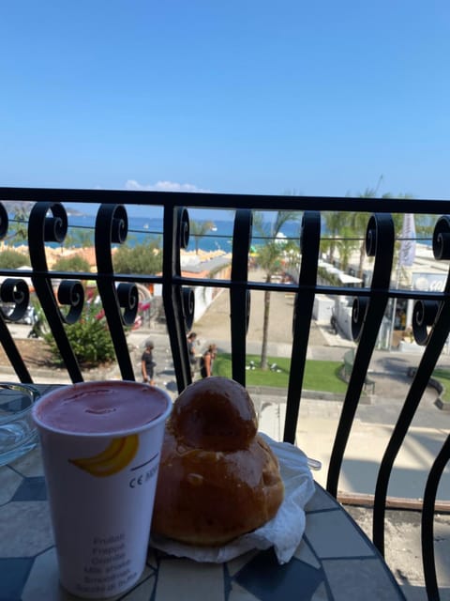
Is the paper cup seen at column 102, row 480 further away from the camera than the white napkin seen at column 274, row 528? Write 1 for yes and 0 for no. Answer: 0
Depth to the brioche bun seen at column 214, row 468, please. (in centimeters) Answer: 34.9 cm
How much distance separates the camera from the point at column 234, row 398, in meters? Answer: 0.373 m
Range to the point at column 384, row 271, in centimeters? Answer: 49.5 cm
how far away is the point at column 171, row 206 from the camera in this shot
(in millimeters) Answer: 517 mm
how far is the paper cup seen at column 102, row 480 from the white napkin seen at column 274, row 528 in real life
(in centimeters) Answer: 12.9 cm
